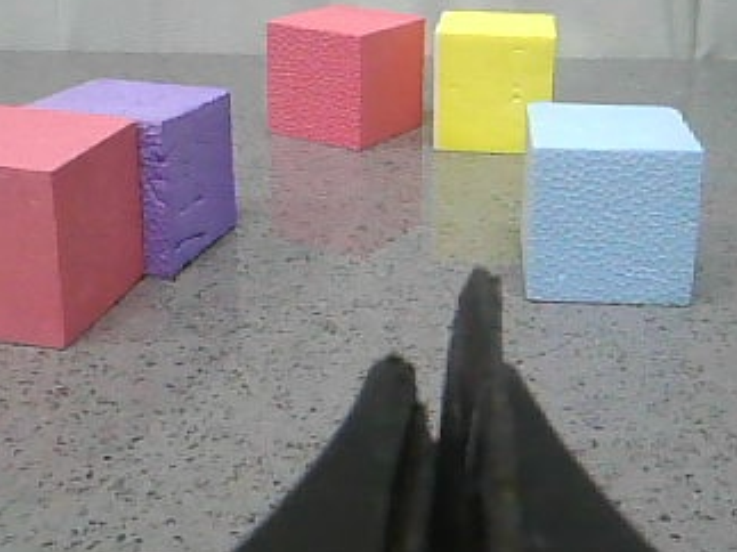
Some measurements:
What depth does the camera see the purple cube at (158, 167) at? Give it in centimeters. Format: JSON
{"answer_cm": 40.6}

Would point (311, 507) be farther from the viewpoint than point (69, 436)? Format: JSON
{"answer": false}

hey which is further back, point (350, 33) or the red cube at (10, 220)
Format: JSON
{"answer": "point (350, 33)"}

What distance is point (532, 238) from the camera at? Give it in centimeters. Format: JSON
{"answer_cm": 39.2}

how about point (101, 192), is it farther than 90 centimetres from the camera
Format: JSON
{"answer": false}

What's the depth of point (651, 226) in this frame? Give it in centimeters. Format: JSON
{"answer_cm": 38.6}

Could you check if point (640, 142) is closer to the camera than 62 centimetres? Format: JSON
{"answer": true}

